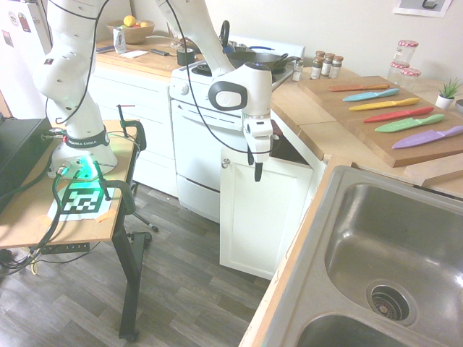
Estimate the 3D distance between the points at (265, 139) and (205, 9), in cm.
35.6
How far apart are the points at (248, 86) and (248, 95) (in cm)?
2.4
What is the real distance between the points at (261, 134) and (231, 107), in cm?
11.1
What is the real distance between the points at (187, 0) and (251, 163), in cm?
52.1
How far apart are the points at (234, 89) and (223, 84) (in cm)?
3.3
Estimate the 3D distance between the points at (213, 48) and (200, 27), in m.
0.110
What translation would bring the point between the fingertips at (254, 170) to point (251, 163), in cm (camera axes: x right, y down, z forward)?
-0.8, -2.8, 2.9
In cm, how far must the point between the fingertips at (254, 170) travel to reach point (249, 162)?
4.2
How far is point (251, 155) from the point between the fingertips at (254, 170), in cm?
5.6
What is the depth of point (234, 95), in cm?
76.0
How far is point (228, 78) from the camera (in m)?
0.762
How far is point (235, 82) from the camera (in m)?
0.759
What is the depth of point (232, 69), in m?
0.845
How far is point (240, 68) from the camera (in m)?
0.765
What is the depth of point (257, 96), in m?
0.772
